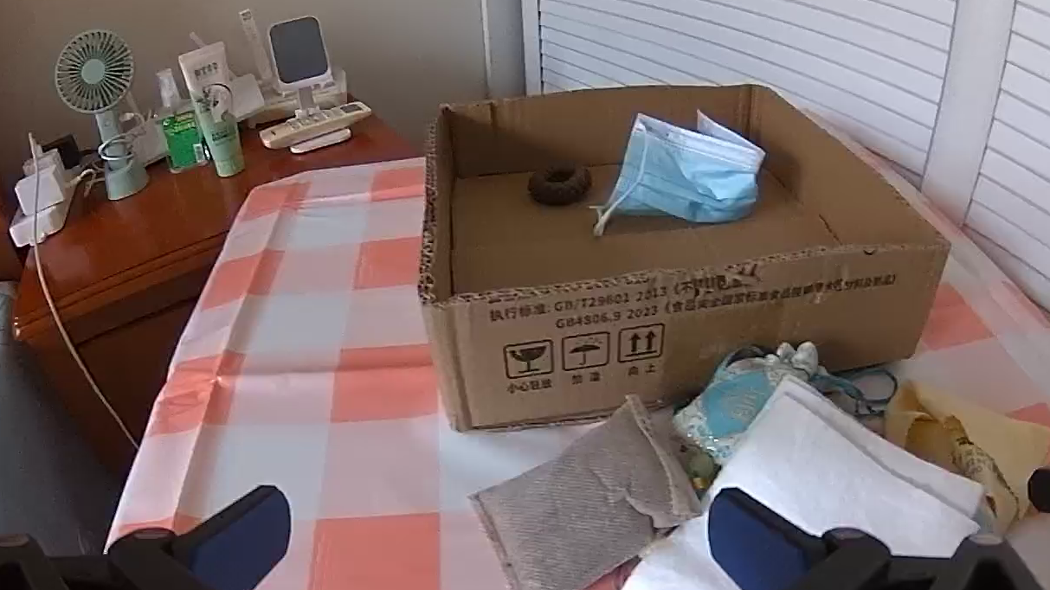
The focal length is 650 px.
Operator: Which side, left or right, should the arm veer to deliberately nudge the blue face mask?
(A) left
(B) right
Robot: B
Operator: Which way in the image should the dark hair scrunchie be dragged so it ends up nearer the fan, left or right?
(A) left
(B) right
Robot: A
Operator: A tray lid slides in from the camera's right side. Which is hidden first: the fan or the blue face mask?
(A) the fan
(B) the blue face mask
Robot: B
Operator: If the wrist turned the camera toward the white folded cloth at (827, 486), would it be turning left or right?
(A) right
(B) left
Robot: A
